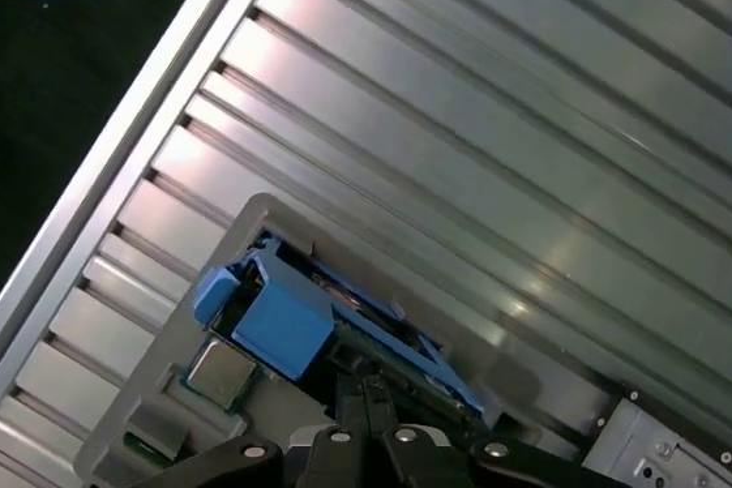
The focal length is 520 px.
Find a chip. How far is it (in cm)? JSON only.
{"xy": [219, 373], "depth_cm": 30.0}
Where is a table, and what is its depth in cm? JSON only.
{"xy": [500, 122], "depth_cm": 32.5}
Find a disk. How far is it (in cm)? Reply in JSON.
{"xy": [285, 326], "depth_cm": 16.4}
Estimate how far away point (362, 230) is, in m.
0.32
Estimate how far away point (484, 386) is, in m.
0.31
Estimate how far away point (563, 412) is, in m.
0.33
